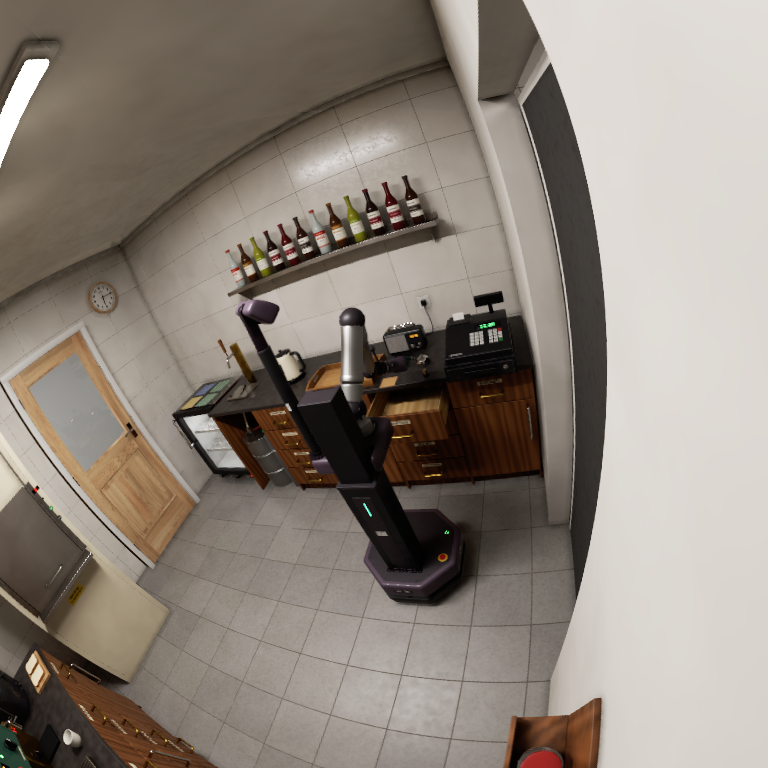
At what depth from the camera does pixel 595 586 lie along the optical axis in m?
0.38

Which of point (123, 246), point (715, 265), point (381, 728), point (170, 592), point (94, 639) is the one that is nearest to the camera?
point (715, 265)

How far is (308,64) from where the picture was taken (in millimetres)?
1074

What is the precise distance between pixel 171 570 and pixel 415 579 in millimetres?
2200

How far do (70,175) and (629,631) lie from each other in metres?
2.07

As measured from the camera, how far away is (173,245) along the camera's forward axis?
2.47 meters

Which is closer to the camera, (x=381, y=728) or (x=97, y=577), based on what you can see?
(x=381, y=728)

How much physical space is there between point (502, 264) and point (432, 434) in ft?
3.76

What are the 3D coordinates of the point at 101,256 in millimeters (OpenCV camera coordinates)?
(-2644, -1193, 2393)

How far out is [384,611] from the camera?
1.65 m

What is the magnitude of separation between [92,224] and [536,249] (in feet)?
8.63

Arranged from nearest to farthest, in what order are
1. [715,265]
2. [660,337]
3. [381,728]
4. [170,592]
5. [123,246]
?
[715,265]
[660,337]
[381,728]
[170,592]
[123,246]

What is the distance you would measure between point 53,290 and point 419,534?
3356 millimetres

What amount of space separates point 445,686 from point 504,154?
2.14m

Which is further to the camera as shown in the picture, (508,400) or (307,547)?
(307,547)

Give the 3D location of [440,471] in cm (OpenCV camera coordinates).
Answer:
(36.7, 56.8, 221.8)

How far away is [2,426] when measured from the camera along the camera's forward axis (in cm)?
145.6

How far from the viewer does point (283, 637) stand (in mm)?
1634

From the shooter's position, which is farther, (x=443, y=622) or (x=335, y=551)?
(x=335, y=551)

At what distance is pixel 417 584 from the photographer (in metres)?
1.50

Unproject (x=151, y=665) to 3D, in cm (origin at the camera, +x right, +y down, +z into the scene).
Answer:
(-162.3, 196.5, 150.3)

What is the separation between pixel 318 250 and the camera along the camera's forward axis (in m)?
2.24

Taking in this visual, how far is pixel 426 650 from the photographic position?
138.3cm
